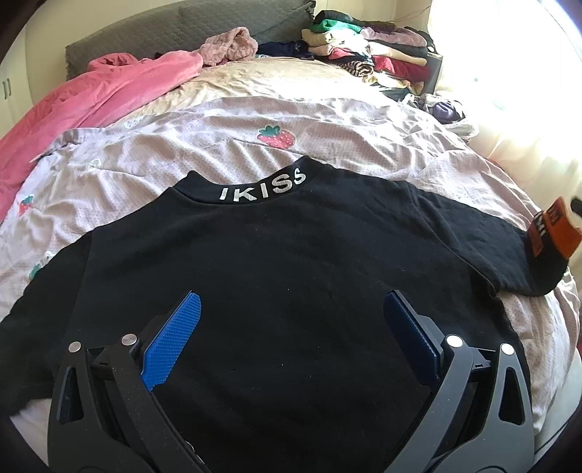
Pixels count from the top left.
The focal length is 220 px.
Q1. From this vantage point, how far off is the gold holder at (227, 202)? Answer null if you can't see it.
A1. null

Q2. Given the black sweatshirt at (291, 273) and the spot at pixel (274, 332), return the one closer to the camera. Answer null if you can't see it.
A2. the spot at pixel (274, 332)

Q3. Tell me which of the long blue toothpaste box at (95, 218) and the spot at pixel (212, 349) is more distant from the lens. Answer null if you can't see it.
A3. null

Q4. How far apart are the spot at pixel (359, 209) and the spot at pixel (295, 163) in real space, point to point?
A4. 8.6 centimeters

